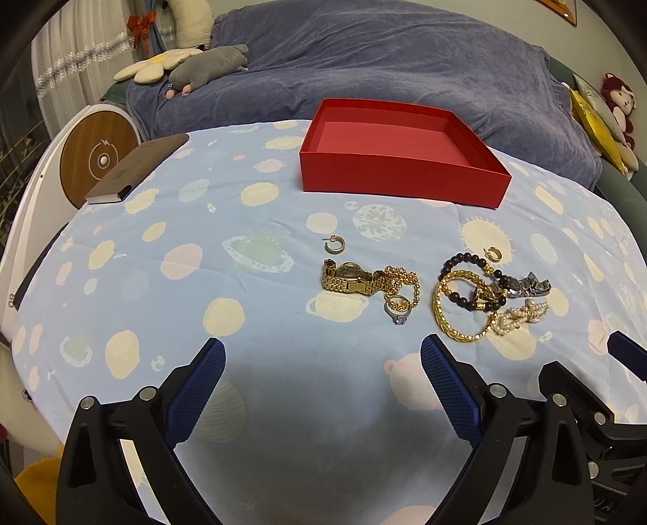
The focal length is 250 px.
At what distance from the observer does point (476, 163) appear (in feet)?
0.950

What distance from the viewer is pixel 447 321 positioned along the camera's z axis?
0.169 m

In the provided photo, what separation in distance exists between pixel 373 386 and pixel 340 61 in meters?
1.247

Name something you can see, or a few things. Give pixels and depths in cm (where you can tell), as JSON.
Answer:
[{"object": "empty red box", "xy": [404, 162], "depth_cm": 22.4}, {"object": "ring", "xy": [398, 315]}, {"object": "blue blanket", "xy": [384, 61], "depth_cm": 80.9}, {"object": "gold watch", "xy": [348, 279], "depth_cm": 18.4}, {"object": "gold chain bracelet", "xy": [457, 311]}, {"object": "brown notebook", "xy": [138, 168], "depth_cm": 32.8}]

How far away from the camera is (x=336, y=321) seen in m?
0.174

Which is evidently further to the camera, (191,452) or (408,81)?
(408,81)

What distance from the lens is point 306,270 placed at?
0.665 ft

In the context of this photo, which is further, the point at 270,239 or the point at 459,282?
the point at 270,239

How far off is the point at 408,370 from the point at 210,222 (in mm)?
232

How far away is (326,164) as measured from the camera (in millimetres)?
237

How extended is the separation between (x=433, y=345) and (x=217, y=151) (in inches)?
16.12

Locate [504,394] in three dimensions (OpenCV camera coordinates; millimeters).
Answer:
(61, 42, 61)

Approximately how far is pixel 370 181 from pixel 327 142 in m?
0.149

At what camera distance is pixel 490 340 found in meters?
0.156

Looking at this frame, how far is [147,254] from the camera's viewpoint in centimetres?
22.1

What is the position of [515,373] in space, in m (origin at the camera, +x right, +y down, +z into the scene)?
(0.144, 0.077, 0.137)

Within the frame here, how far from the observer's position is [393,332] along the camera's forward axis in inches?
6.59

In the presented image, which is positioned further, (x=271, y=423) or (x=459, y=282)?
(x=459, y=282)
